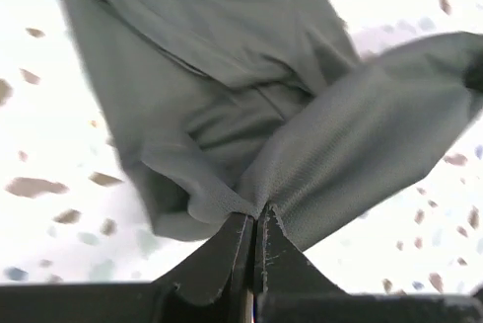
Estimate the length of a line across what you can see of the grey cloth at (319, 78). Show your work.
True span ≈ 23.2 cm
Endpoints: (91, 78), (460, 78)
Apparent span = 460 - 91 = 369 px
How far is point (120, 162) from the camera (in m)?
0.252
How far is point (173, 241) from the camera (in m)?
0.262
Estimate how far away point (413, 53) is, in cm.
21.8
